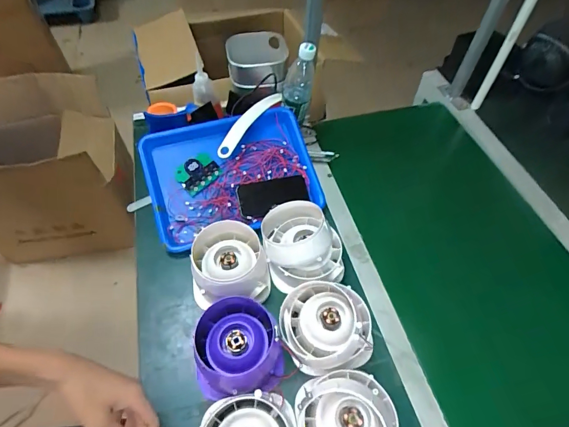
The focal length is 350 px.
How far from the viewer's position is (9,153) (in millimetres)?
1448

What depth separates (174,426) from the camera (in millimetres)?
534

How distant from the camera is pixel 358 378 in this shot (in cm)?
51.2

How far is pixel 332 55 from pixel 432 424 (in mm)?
953

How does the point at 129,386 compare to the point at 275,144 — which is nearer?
the point at 129,386

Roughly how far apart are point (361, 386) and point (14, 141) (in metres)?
1.61

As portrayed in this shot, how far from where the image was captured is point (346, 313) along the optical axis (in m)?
0.56

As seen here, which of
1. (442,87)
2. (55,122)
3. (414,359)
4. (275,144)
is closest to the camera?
(414,359)

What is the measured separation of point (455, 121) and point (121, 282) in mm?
1425

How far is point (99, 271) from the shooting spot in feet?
5.08

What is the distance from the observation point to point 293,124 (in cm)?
78.7

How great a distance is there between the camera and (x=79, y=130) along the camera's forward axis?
4.603 ft

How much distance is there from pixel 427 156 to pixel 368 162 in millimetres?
168

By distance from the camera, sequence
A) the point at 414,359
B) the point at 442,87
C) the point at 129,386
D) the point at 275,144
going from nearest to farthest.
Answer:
the point at 129,386, the point at 414,359, the point at 275,144, the point at 442,87

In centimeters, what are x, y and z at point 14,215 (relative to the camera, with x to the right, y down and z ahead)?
(-92.2, 0.6, 121.2)

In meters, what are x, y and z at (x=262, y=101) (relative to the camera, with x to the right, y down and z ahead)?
(-0.050, -0.255, 0.805)

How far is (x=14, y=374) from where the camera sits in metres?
0.38

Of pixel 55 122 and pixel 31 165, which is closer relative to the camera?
pixel 31 165

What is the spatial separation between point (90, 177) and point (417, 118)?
999 millimetres

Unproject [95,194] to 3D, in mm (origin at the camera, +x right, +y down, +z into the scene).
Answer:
(-635, -65, 1188)

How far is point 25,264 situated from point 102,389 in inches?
55.22

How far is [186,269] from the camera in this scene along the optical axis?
66.8 cm

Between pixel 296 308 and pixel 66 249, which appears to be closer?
pixel 296 308
